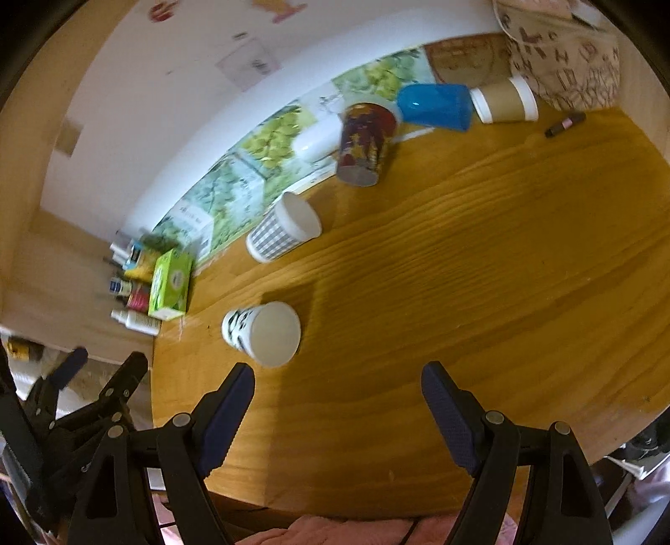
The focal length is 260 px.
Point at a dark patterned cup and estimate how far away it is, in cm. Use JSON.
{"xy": [367, 142], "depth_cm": 27.6}
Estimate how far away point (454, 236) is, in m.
0.251
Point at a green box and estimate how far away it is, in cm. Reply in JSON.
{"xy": [172, 285], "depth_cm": 43.9}
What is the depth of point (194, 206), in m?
0.469
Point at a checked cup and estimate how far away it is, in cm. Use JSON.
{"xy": [283, 232], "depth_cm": 30.3}
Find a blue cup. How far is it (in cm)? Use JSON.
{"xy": [435, 107], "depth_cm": 26.4}
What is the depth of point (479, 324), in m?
0.216
